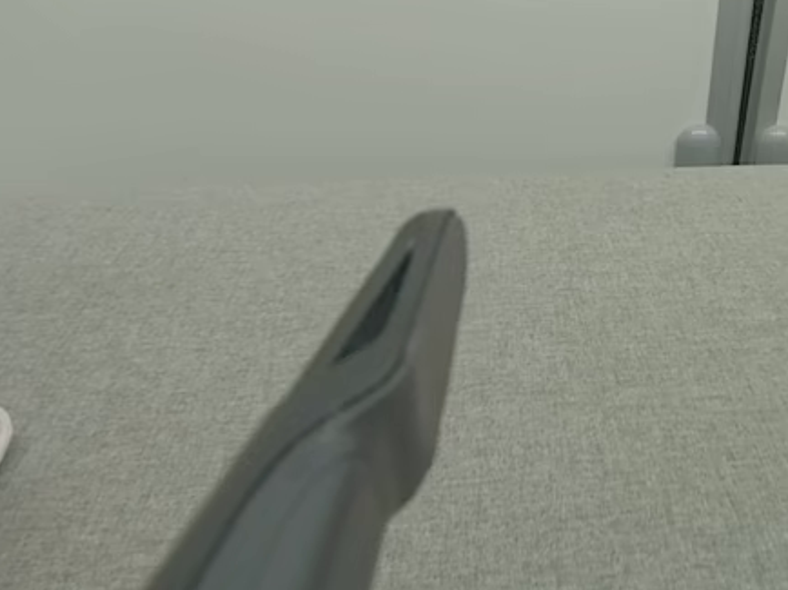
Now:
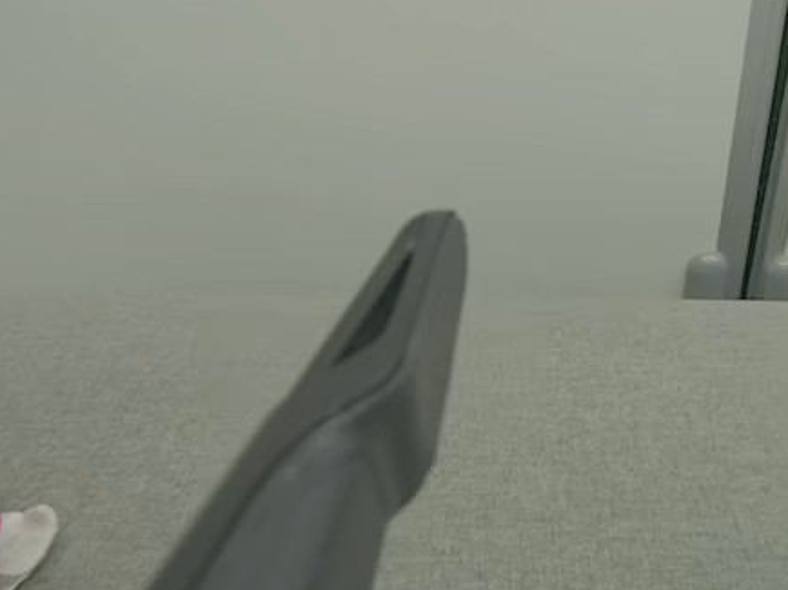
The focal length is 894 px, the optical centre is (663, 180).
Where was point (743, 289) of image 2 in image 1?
[736, 154]
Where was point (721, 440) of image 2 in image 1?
[728, 302]
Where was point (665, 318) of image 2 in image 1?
[659, 186]
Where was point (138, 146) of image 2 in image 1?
[88, 40]
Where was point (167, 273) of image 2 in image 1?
[135, 173]
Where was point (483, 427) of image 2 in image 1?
[473, 302]
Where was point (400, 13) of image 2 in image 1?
out of view
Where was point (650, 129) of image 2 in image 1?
out of view
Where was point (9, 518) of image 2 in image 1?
out of view
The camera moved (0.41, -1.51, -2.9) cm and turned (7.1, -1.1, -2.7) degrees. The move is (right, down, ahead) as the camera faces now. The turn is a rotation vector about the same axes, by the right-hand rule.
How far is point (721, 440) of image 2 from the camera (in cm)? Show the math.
Same point in image 1: (728, 302)
Lens distortion: small
Corrected for the turn = (728, 302) rotated by (-7.1, 1.1, 2.7) degrees = (739, 421)
Shift in y = 421 - 440 = -19 px
Pixels from centre = 421 - 180 = 241 px
Depth = (focal length * move down - pixels from centre * move ahead) / shift = (894 * (-1.51) - 241 * (-2.9)) / (-19) = (-1349.94 - (-698.9)) / (-19) = -651.04 / (-19) = 34.3 cm
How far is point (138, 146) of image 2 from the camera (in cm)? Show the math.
Same point in image 1: (88, 40)
Lens distortion: too large to triangulate
Depth by eye ~ 69.6 cm
